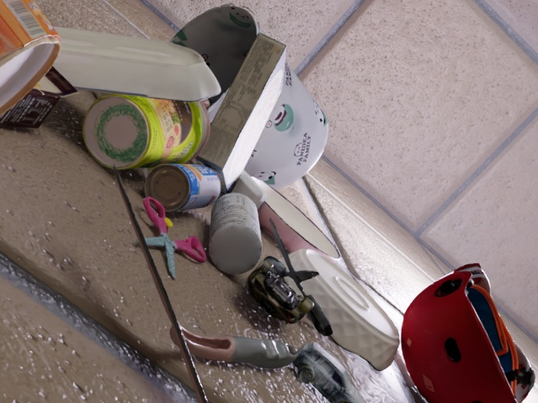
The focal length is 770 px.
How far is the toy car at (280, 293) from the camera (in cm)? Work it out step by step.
Endpoints: (255, 268), (304, 316)
Physical size: about 7.4 cm
Apparent size = sqrt((304 - 255)^2 + (316 - 268)^2) = 69 px
Distance from the camera = focal length * physical size / apparent size = 770 * 7.4 / 69 = 82.6 cm
